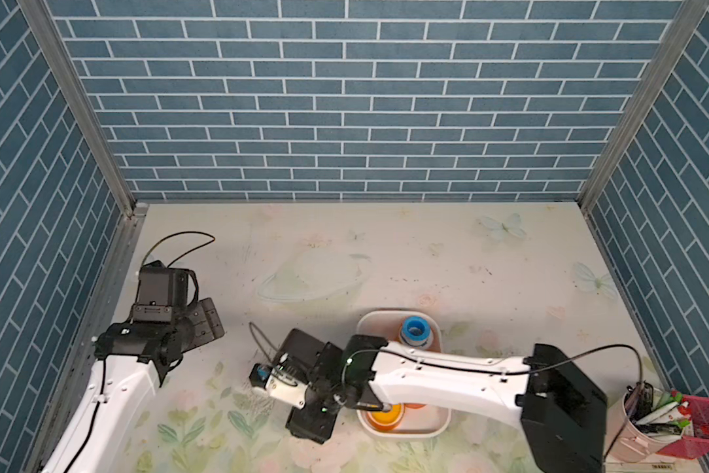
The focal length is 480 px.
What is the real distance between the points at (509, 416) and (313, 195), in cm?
86.9
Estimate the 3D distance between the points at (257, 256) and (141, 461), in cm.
47.8
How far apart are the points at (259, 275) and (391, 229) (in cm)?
34.3
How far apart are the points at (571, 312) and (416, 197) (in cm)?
46.3
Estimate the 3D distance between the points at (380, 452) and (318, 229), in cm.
53.8
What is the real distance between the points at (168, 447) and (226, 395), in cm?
13.0
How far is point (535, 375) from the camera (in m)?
0.529
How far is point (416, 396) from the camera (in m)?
0.560
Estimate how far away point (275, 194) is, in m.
1.269
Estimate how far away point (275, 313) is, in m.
1.044
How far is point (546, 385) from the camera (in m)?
0.537
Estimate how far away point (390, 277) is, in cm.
109.0
